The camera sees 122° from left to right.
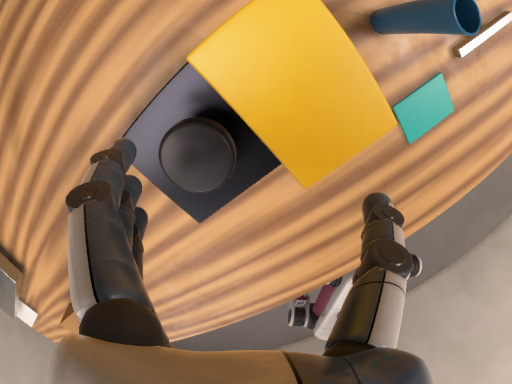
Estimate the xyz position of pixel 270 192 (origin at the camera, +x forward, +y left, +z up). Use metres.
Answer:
(0.306, -0.018, -0.001)

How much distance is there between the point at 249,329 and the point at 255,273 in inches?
75.47

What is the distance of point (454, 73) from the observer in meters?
0.209

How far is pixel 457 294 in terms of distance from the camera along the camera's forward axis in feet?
4.426

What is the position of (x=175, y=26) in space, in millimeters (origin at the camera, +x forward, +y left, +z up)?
(198, 83, 170)

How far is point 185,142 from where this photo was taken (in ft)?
0.541

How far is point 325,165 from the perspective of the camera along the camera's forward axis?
0.133m

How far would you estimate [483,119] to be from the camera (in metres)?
0.237

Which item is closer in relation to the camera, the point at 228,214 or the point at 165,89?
the point at 165,89

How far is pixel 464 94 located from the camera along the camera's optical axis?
0.222m

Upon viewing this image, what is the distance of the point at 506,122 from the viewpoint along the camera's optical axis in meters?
0.233

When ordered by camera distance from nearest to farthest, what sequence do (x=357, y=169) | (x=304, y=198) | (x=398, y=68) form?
(x=398, y=68) → (x=357, y=169) → (x=304, y=198)

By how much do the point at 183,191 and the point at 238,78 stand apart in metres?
0.146

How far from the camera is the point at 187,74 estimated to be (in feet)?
0.558

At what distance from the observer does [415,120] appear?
0.804 feet

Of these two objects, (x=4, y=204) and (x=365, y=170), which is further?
(x=4, y=204)

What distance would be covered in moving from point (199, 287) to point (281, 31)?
428mm

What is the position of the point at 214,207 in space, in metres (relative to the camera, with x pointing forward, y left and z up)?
(0.239, 0.042, -0.016)

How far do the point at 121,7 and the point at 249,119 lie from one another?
0.739 ft

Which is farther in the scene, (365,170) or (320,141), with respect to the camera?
(365,170)

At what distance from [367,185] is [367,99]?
0.214 metres

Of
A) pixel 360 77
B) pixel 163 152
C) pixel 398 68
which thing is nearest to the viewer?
pixel 360 77

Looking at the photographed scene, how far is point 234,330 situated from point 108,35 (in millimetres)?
2293
